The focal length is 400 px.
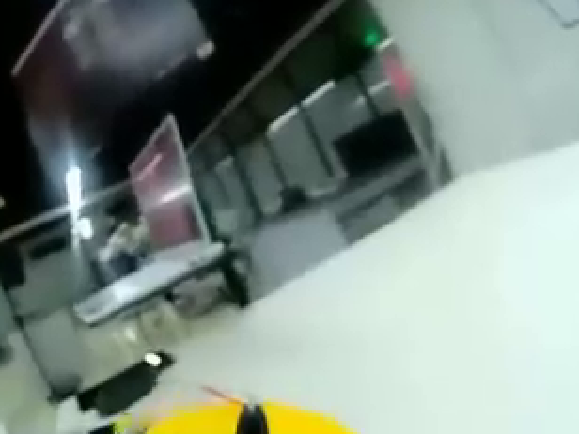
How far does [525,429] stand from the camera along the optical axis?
19.1cm

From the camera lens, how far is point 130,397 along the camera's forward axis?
0.48 metres

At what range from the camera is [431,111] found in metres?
2.71

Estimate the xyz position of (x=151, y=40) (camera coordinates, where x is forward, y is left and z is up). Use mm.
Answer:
(603, 228, 304)

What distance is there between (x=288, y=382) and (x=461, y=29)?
276.1 cm

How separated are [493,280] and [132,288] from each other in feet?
1.90

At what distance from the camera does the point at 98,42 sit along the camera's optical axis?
25.72 inches

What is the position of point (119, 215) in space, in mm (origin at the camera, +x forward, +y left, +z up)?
(4169, 1889, 22)

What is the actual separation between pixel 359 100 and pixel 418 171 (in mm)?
1102

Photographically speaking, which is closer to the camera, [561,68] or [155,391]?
[155,391]

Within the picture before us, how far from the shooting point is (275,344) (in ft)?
1.72

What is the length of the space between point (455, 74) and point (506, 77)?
0.38 meters

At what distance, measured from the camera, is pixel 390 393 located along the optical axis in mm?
306

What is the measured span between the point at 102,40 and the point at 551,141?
99.78 inches

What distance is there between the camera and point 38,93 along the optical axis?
2.563 ft

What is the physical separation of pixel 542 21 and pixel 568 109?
603mm

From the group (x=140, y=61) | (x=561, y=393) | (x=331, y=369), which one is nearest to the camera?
(x=561, y=393)

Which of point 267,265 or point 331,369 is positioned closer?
point 331,369

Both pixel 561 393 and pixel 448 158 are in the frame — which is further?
pixel 448 158

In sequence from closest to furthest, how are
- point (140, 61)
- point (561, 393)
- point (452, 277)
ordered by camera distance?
point (561, 393)
point (452, 277)
point (140, 61)

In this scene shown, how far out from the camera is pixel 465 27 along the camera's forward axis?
2365mm

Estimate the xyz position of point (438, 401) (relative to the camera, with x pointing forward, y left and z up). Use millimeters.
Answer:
(266, -117, -138)

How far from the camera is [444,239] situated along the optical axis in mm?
643
